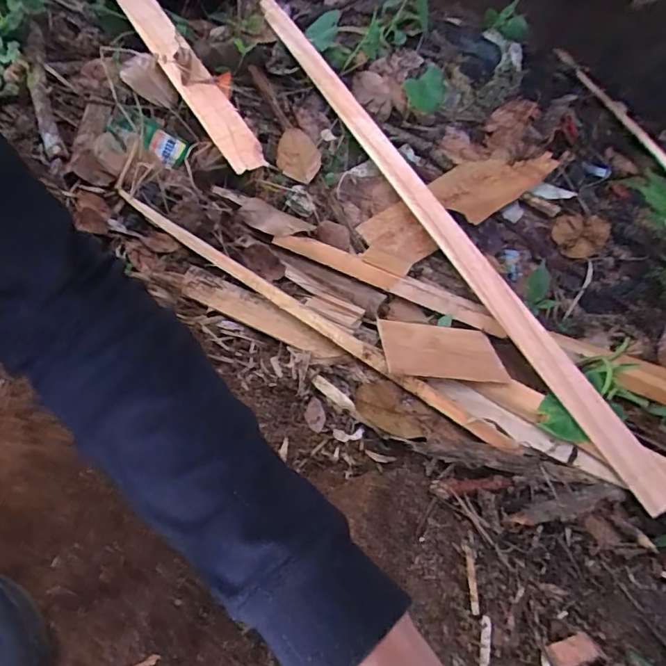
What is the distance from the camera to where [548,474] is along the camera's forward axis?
0.57 meters

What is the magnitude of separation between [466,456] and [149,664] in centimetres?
34.0

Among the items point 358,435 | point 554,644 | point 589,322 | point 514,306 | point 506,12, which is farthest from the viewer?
point 506,12

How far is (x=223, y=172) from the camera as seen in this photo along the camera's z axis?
843mm

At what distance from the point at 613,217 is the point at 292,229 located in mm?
543

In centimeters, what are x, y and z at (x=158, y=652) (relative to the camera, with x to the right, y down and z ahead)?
(-13.0, 23.9, 39.6)

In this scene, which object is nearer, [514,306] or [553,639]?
[553,639]

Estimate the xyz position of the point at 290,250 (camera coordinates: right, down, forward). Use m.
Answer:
(-0.063, -0.123, 0.786)

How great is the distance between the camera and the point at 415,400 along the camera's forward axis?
2.043 feet

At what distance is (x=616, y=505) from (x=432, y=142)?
619 millimetres

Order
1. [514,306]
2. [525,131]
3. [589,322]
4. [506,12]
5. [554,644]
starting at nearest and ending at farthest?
1. [554,644]
2. [514,306]
3. [589,322]
4. [525,131]
5. [506,12]

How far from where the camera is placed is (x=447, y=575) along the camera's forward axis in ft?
1.53

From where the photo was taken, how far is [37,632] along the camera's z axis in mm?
384

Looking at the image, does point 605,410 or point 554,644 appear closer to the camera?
point 554,644

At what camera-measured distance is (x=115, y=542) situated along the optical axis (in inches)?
17.55

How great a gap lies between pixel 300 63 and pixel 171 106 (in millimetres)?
249

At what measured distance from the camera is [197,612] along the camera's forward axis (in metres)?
0.42

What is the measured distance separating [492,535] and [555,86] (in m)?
0.85

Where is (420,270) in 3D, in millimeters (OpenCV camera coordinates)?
(128, -91, 776)

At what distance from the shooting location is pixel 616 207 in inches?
35.00

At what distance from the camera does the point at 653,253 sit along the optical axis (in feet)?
2.78

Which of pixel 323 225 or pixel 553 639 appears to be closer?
pixel 553 639

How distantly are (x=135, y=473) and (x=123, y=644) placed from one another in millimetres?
233
